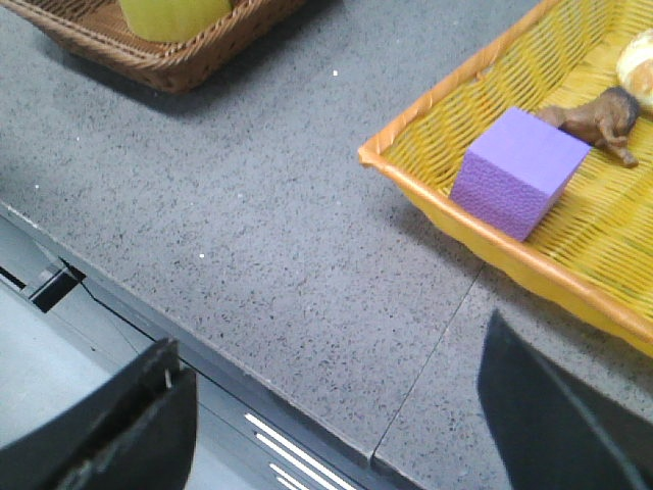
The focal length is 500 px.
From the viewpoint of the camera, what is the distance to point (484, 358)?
0.111 meters

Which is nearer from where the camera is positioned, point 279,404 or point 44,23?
point 279,404

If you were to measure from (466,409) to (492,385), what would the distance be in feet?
0.705

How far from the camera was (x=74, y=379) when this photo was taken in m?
1.160

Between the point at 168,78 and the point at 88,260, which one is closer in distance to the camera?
the point at 88,260

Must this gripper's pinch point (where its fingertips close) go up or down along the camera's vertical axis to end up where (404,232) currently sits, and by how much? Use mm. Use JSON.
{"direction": "up", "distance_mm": 33}

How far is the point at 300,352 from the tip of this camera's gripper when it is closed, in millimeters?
214

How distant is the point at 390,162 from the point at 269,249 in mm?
114

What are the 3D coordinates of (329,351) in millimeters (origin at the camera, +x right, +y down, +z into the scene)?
(4, 77, 325)

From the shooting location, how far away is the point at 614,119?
0.399 meters

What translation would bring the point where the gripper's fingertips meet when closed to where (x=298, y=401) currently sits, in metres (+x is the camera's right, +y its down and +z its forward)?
(-0.018, 0.071, 0.190)

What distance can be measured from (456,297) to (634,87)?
250 millimetres

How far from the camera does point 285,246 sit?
0.376m

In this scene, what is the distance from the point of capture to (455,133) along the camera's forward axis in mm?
390

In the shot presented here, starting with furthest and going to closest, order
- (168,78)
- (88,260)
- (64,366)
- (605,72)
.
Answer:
1. (64,366)
2. (605,72)
3. (168,78)
4. (88,260)

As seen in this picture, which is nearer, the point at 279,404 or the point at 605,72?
the point at 279,404

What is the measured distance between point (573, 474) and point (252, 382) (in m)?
0.269

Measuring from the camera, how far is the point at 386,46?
1.723 ft

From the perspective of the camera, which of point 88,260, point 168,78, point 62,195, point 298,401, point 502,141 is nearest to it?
point 298,401

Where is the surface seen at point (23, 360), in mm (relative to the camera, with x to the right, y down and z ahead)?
(-703, 300, 1191)

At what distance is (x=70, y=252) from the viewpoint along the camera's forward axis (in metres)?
0.379

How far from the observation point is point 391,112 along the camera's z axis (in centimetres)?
46.3

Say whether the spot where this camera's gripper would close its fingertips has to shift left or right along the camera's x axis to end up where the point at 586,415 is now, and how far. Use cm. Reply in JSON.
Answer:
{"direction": "right", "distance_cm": 3.6}

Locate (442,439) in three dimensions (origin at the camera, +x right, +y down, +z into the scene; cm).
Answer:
(6.9, 11.9, 29.2)

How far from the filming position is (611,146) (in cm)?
39.9

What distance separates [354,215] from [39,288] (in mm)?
432

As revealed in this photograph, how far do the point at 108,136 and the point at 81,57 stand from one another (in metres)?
0.134
